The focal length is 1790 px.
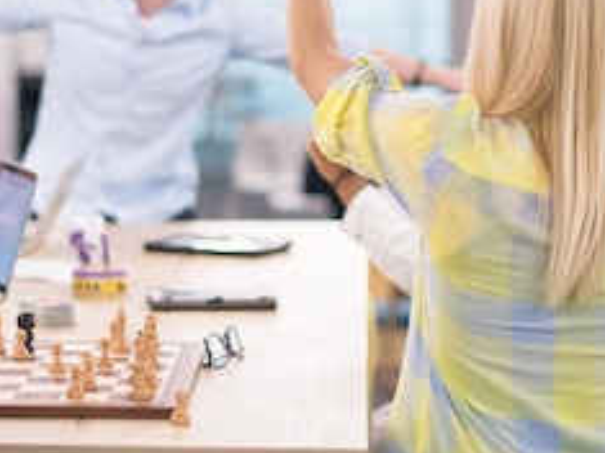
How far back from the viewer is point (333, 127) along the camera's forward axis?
2.46m

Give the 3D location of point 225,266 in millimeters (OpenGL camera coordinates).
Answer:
(-169, -87, -3919)

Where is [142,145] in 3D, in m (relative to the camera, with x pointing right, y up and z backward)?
(-0.42, 0.22, -4.74)

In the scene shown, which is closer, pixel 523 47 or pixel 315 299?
pixel 523 47

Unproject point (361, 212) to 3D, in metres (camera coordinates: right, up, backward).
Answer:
(0.10, 0.02, -3.11)

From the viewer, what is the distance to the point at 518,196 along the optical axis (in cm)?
231

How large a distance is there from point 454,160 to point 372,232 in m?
0.82

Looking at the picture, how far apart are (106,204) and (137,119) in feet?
0.79

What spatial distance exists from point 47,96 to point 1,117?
12.4m

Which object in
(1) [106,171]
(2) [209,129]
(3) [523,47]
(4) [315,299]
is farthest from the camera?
(2) [209,129]

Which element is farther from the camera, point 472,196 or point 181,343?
point 181,343

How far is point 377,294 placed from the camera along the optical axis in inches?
322

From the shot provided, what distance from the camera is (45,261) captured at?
3896 mm

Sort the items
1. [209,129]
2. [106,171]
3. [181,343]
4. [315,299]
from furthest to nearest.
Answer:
[209,129], [106,171], [315,299], [181,343]

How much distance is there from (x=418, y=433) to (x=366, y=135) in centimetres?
42

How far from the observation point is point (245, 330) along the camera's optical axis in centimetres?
319

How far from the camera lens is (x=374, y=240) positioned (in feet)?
10.2

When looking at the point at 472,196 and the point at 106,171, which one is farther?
the point at 106,171

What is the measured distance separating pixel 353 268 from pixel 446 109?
1.62 metres

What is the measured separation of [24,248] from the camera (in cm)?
405

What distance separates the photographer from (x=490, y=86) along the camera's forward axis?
2318mm

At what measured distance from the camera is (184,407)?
2468 mm

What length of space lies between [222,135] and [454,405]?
1540cm
